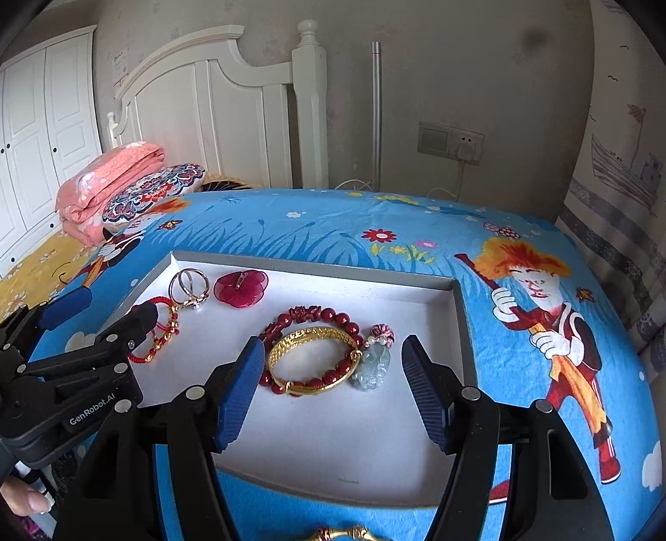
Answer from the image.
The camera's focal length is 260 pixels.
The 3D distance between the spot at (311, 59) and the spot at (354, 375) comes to 72.2 cm.
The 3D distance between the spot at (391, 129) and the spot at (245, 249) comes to 54.8 cm.
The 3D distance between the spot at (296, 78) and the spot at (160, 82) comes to 73.5 cm.
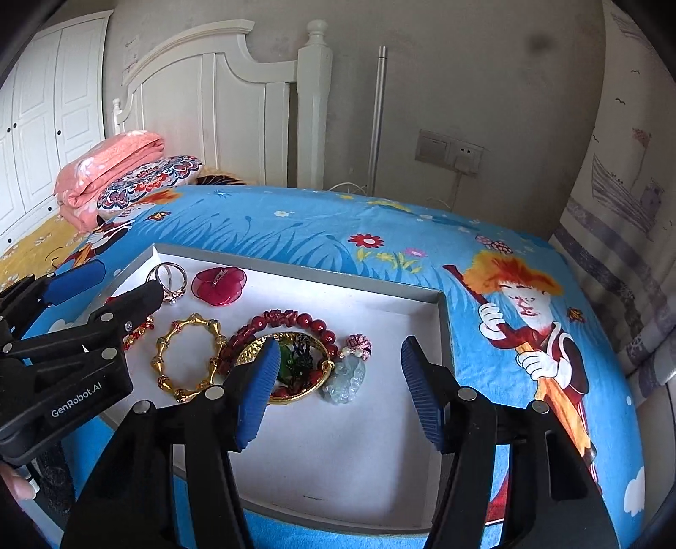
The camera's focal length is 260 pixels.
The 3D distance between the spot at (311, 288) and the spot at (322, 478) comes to 14.3 cm.
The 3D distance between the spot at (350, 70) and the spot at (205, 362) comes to 74.1 cm.
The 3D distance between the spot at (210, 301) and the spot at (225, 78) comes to 85.9 cm.
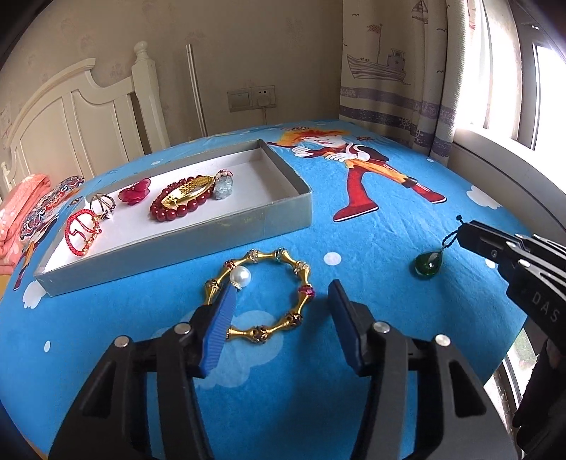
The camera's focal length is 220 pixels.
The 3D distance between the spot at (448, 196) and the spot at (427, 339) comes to 18.9 cm.
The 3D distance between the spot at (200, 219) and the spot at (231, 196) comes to 4.4 cm.
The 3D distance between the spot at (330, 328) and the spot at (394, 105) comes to 55.0 cm.
